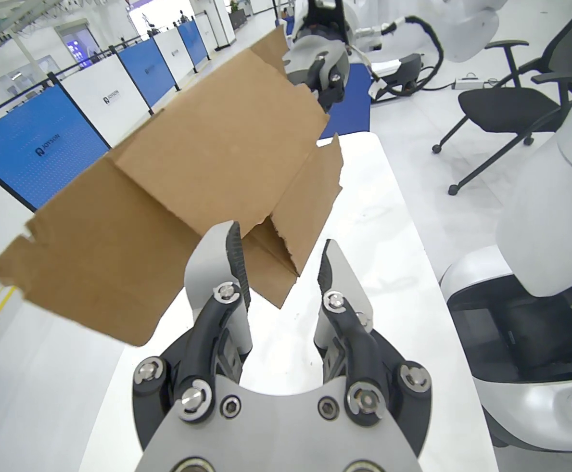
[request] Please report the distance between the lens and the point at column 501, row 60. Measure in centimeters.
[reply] 243.6 centimeters
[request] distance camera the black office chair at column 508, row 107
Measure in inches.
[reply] 43.5 inches
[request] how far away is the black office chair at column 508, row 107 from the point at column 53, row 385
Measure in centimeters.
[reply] 285.4 centimeters
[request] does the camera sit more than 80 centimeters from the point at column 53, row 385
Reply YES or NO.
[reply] YES
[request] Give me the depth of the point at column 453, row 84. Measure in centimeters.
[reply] 221.4 centimeters
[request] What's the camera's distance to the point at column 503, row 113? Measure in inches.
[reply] 42.6 inches
